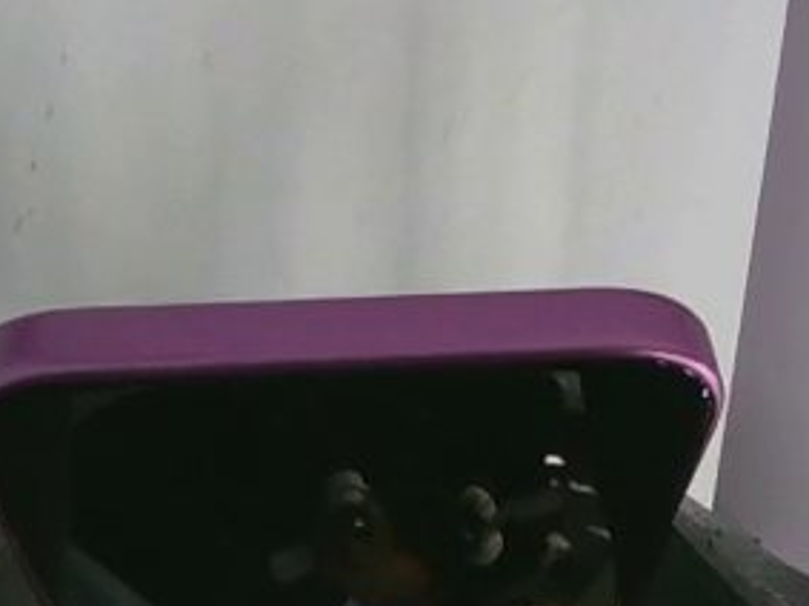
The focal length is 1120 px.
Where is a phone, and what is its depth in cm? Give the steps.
Pixel: (361, 518)
Opposite edges: (26, 569), (660, 543)
Apparent size = √((660 - 26)² + (569 - 543)²) = 635 px
Physical size ≈ 7.1 cm
Distance from the camera = focal length × physical size / apparent size = 1120 × 7.1 / 635 = 12.5 cm
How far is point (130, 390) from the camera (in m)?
0.100
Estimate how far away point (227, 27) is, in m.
0.329
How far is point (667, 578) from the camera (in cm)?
12.3
